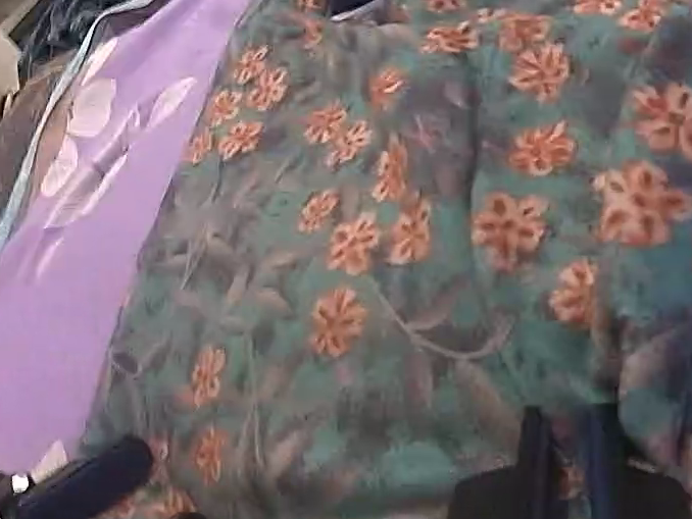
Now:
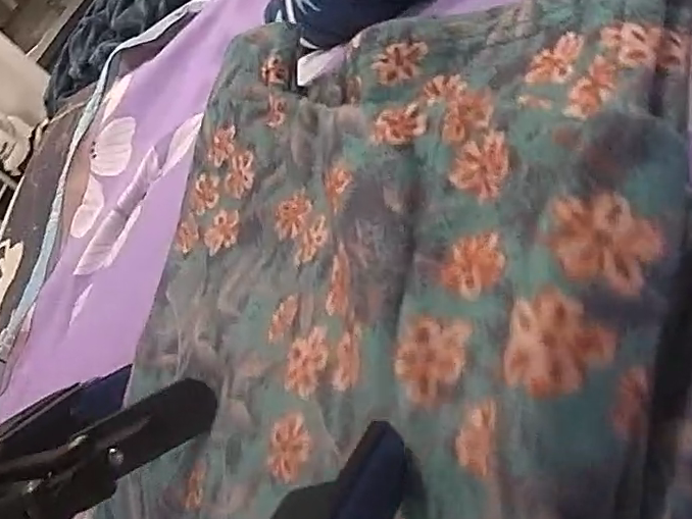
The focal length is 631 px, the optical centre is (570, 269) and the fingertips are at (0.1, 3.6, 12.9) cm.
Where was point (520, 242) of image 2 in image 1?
[590, 128]
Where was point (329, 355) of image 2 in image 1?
[382, 235]
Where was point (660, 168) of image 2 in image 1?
out of view
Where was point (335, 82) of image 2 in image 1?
[375, 11]
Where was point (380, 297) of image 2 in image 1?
[450, 176]
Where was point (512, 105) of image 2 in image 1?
[569, 21]
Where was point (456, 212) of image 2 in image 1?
[518, 109]
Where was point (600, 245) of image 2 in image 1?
[675, 125]
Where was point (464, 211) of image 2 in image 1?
[526, 108]
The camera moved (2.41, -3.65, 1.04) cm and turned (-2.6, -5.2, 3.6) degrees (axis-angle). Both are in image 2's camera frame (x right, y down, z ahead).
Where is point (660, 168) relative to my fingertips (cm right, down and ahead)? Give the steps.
In image 1: out of view, so can't triangulate
Depth by eye ≈ 11.8 cm
Right of the camera = (x - centre x) × depth / focal length = (660 - 570) × 11.8 / 631 = 1.7 cm
Down from the camera = (y - centre y) × depth / focal length = (168 - 269) × 11.8 / 631 = -1.9 cm
Offset = (right, down, depth) - fingertips = (1.7, -1.9, 11.8) - (0.1, 3.6, 12.9) = (1.6, -5.5, -1.1) cm
Between the fingers? no
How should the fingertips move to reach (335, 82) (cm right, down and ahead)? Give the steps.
In image 1: (375, 11)
Lens distortion: too large to triangulate
Depth by eye ≈ 21.5 cm
Right of the camera ≈ -8.7 cm
Down from the camera ≈ -6.9 cm
Offset = (right, down, depth) - fingertips = (-8.7, -6.9, 21.5) - (0.1, 3.6, 12.9) = (-8.8, -10.5, 8.6) cm
Between the fingers? no
